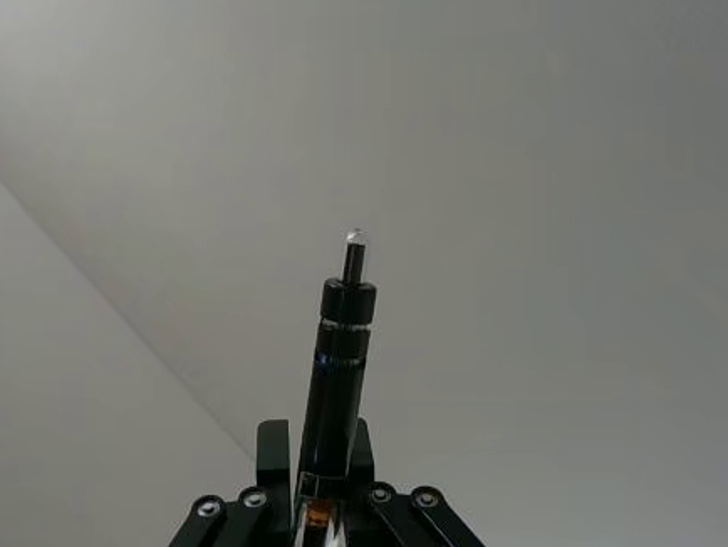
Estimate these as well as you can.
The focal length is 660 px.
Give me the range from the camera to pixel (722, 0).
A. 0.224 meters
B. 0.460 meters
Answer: A
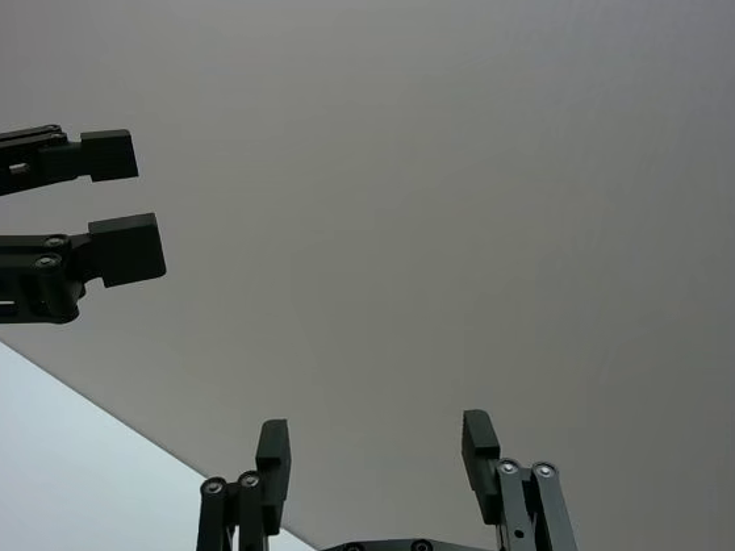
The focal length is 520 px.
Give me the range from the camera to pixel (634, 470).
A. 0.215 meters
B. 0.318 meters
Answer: B
